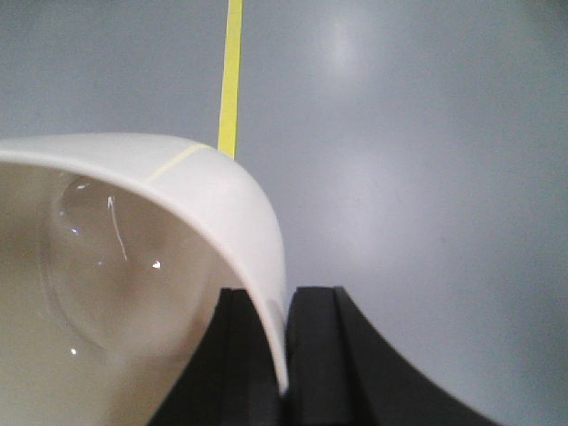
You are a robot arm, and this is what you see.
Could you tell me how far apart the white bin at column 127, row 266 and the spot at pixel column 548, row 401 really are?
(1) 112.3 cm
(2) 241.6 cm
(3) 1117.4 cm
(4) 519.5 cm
(1) 112.3 cm
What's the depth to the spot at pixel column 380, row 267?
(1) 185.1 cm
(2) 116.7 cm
(2) 116.7 cm
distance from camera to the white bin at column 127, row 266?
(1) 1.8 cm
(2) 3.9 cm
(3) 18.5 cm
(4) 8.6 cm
(3) 18.5 cm
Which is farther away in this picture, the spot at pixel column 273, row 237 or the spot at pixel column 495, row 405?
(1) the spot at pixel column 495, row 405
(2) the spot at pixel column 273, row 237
(1) the spot at pixel column 495, row 405
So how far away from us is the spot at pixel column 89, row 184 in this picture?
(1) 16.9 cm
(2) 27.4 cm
(1) 16.9 cm
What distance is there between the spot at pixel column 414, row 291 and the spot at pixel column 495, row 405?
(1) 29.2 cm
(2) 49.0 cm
(1) 29.2 cm
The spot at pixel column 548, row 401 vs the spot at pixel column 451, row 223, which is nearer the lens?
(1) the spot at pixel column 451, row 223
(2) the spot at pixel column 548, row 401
(2) the spot at pixel column 548, row 401
